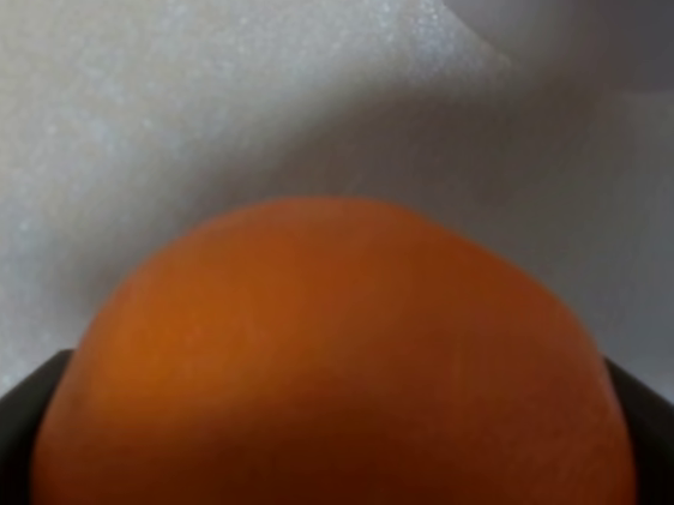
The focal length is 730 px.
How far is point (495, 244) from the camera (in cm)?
15.2
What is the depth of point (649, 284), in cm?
15.5
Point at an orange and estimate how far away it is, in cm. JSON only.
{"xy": [326, 349], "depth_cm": 7.2}
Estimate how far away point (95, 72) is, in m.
0.141
